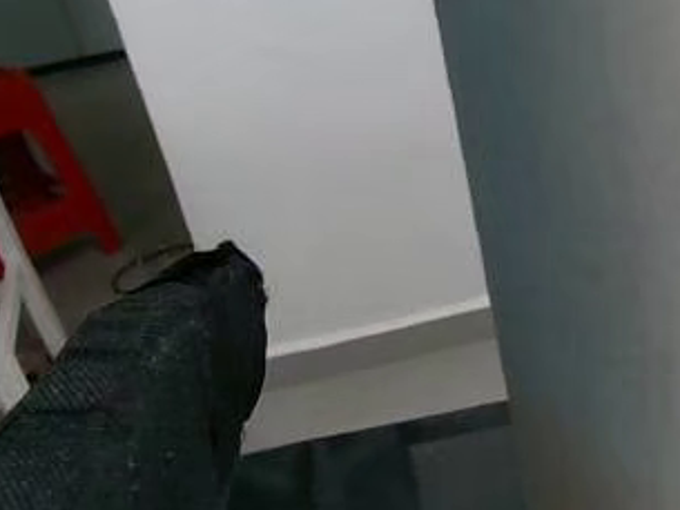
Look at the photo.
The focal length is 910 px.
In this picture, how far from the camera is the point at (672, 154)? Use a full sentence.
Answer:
The camera is separated from the point at (672, 154) by 8.3cm.
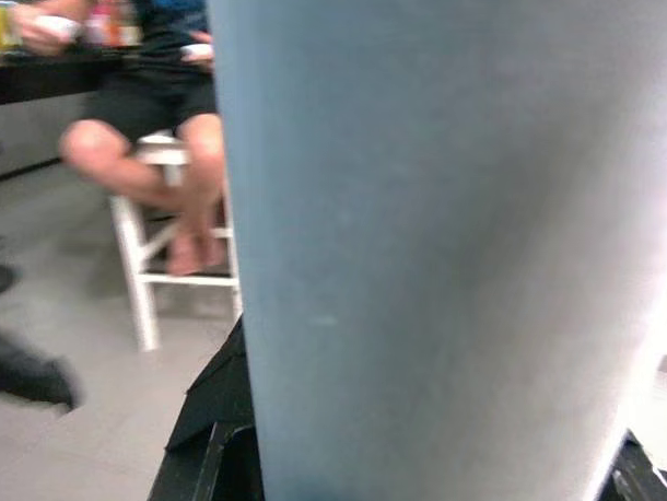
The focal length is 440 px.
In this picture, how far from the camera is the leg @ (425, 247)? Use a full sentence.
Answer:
The camera is separated from the leg @ (425, 247) by 4.6cm.
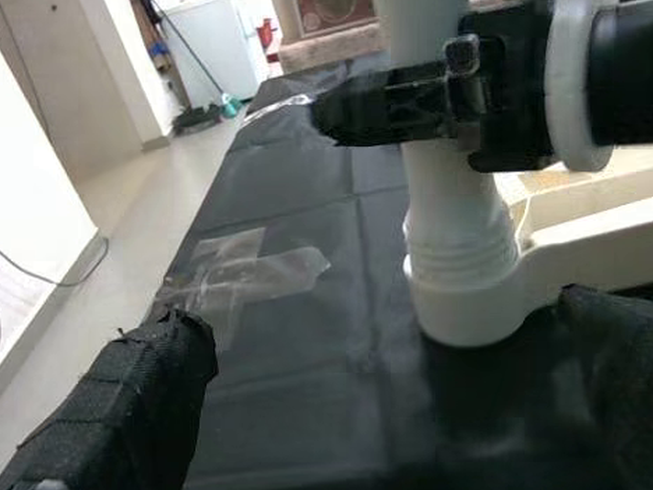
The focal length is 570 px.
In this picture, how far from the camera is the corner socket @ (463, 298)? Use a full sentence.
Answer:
The camera is separated from the corner socket @ (463, 298) by 26.0cm.
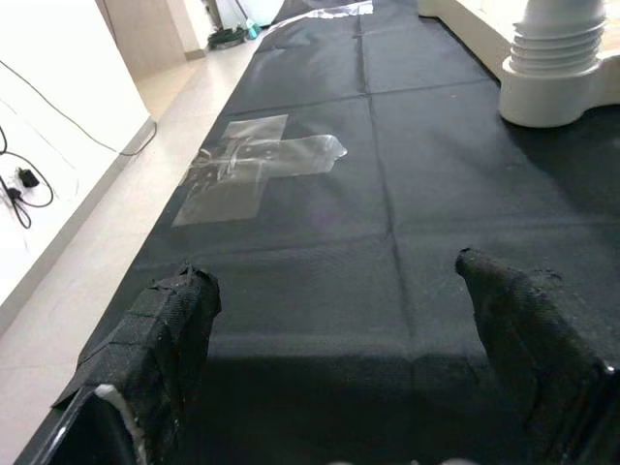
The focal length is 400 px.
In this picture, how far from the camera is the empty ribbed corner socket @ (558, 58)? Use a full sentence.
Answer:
The camera is separated from the empty ribbed corner socket @ (558, 58) by 23.8cm.
